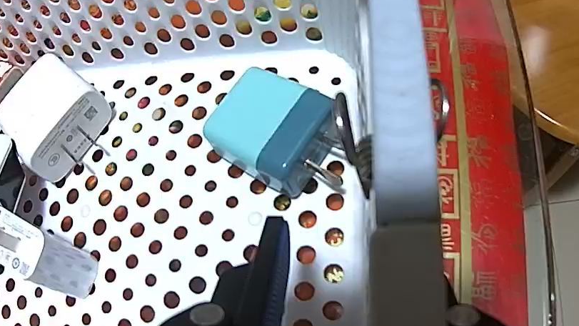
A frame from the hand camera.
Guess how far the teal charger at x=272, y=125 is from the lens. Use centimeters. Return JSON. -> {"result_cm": 18.5}
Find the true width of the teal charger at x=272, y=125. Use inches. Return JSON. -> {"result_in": 2.1}
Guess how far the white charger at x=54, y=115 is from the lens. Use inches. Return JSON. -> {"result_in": 7.7}
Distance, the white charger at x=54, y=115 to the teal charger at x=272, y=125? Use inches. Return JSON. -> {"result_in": 4.7}
